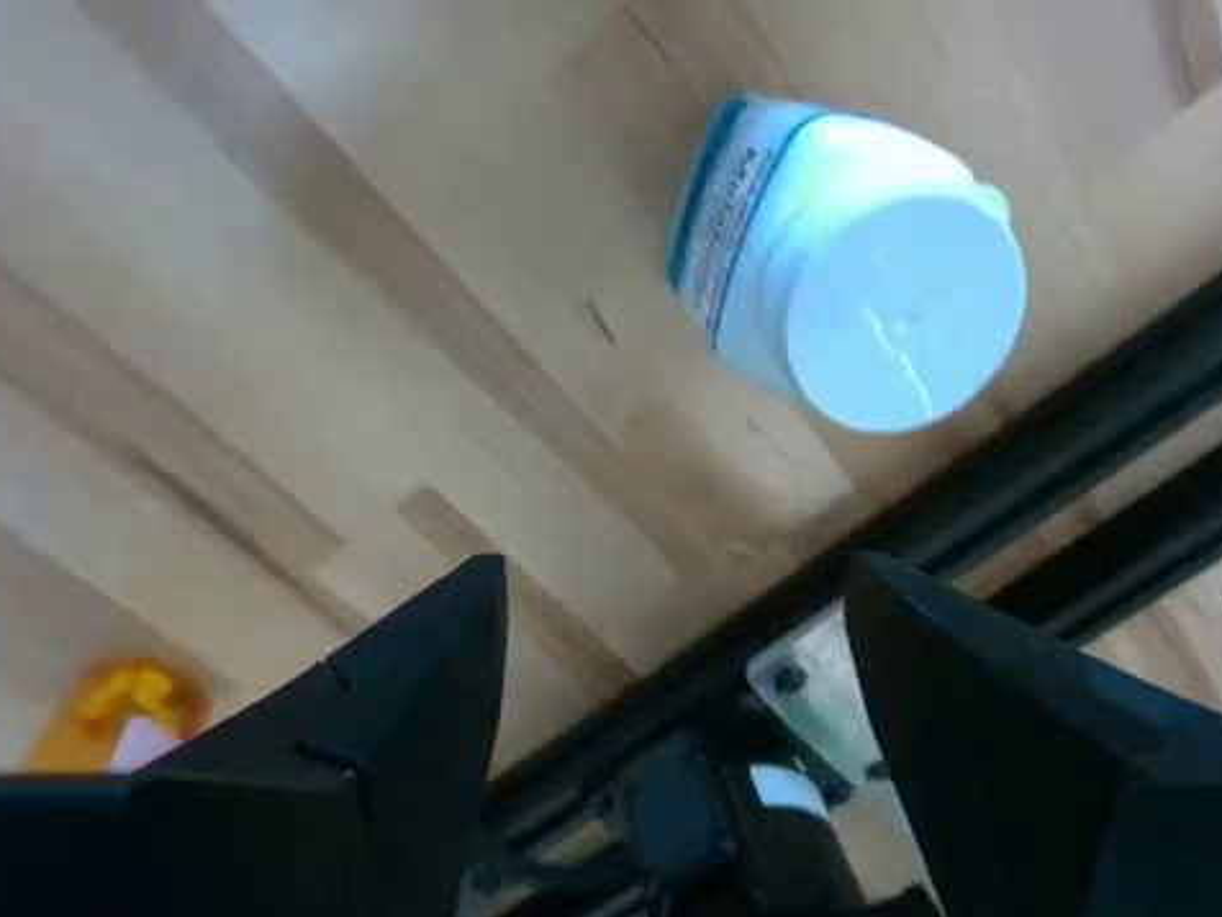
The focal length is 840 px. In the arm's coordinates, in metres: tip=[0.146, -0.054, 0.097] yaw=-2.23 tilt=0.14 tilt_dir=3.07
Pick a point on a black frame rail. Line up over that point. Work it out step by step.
Black frame rail: at (1138, 386)
Spot straight below the gripper: (628, 308)
Gap right in the picture ≈ 0.148 m
Gap up in the picture ≈ -0.022 m
Picture right, in the arm's axes = (cos(yaw), sin(yaw)) = (cos(-2.23), sin(-2.23)) = (-0.612, -0.790)
Picture up, in the arm's axes = (-sin(yaw), cos(yaw)) = (0.790, -0.612)
Move = gap right * picture right + gap up * picture up = 0.148 * (-0.612, -0.790) + (-0.022) * (0.790, -0.612) = (-0.108, -0.103) m
Target = tip + move = (0.146, -0.054) + (-0.108, -0.103) = (0.038, -0.157) m
Length of the move = sqrt((-0.108)^2 + (-0.103)^2) = 0.149 m
Already lined up (within 0.02 m)? 0.149 >= 0.02, so no
